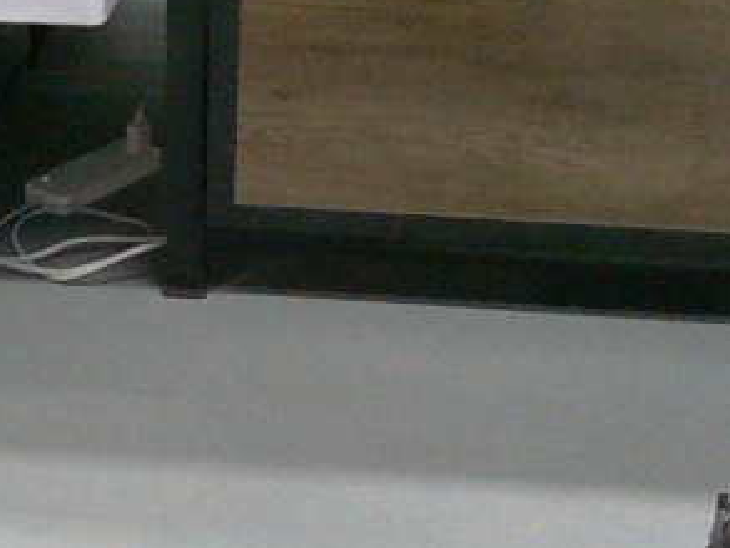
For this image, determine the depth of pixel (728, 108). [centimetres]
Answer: approximately 100.8 cm
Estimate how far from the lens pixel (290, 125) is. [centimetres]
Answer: approximately 99.6 cm
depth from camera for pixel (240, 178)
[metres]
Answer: approximately 1.023 m
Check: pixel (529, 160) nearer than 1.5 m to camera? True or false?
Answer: true
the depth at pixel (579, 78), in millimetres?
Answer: approximately 986 mm
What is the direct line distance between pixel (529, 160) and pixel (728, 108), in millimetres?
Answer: approximately 189 mm
